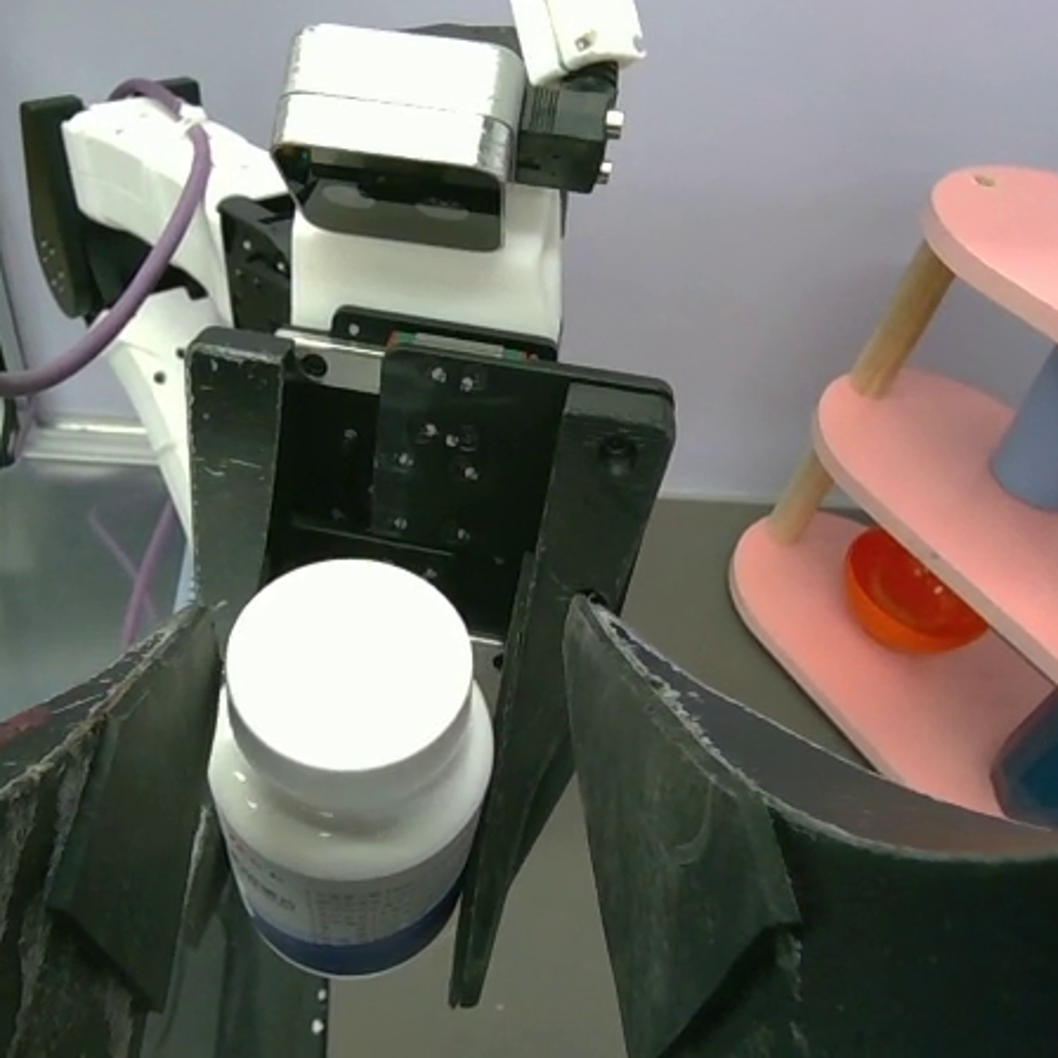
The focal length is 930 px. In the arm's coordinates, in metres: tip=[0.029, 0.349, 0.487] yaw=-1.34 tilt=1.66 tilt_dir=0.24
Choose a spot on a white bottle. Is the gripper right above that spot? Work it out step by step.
White bottle: at (353, 745)
Spot straight below the gripper: (394, 624)
Gap right in the image ≈ -0.006 m
Gap up in the image ≈ -0.022 m
Image right, in the arm's axes = (cos(yaw), sin(yaw)) = (cos(-1.34), sin(-1.34)) = (0.229, -0.973)
Image up, in the arm's axes = (-sin(yaw), cos(yaw)) = (0.973, 0.229)
Move = gap right × image right + gap up × image up = -0.006 × (0.229, -0.973) + (-0.022) × (0.973, 0.229) = (-0.023, 0.001) m
Goal = tip + move = (0.029, 0.349) + (-0.023, 0.001) = (0.006, 0.350) m
Length of the move = √((-0.023)² + 0.001²) = 0.023 m
Lined up (within 0.02 m)? 0.023 ≥ 0.02, so no
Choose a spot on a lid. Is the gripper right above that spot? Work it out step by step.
Lid: at (348, 657)
Spot straight below the gripper: (394, 624)
Gap right in the image ≈ -0.008 m
Gap up in the image ≈ -0.007 m
Image right, in the arm's axes = (cos(yaw), sin(yaw)) = (cos(-1.34), sin(-1.34)) = (0.229, -0.973)
Image up, in the arm's axes = (-sin(yaw), cos(yaw)) = (0.973, 0.229)
Move = gap right × image right + gap up × image up = -0.008 × (0.229, -0.973) + (-0.007) × (0.973, 0.229) = (-0.009, 0.006) m
Goal = tip + move = (0.029, 0.349) + (-0.009, 0.006) = (0.020, 0.355) m
Length of the move = √((-0.009)² + 0.006²) = 0.011 m
Lined up (within 0.02 m)? 0.011 < 0.02, so yes
